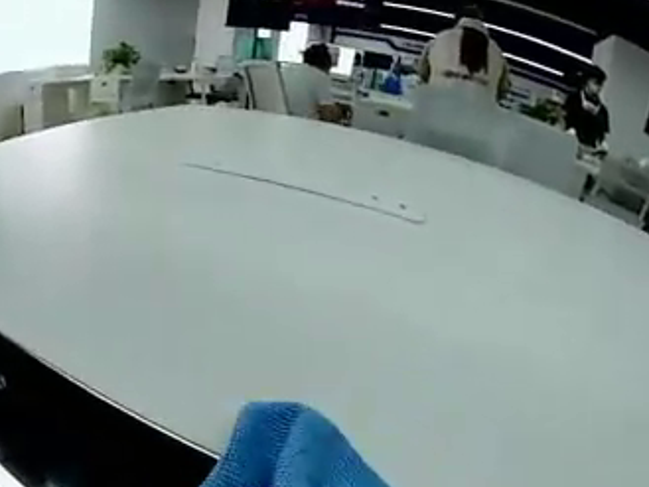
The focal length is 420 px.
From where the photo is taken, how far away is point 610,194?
2454 mm

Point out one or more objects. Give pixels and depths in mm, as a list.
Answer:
- blue cloth [294,460]: 111 mm

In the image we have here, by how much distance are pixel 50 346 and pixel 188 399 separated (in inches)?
3.17

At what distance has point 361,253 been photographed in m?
0.327

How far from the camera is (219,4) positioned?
18.847 feet

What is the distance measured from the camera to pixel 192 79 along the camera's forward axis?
372.8 centimetres

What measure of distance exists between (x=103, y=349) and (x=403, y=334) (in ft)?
0.536

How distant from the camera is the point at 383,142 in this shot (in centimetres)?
90.9

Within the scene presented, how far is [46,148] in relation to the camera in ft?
1.815

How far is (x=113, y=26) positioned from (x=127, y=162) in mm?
5702

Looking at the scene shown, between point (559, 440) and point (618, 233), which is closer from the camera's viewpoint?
point (559, 440)

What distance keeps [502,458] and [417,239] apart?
24.2 centimetres

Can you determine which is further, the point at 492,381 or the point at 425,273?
the point at 425,273

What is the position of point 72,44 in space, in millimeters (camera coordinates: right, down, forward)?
(-3037, -2711, 4138)

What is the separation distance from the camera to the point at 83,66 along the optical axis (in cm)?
441.6

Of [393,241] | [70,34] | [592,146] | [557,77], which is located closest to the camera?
[393,241]

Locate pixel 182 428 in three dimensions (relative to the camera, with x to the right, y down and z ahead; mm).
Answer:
(-55, 72, 143)

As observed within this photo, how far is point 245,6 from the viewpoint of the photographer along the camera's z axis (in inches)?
144.20
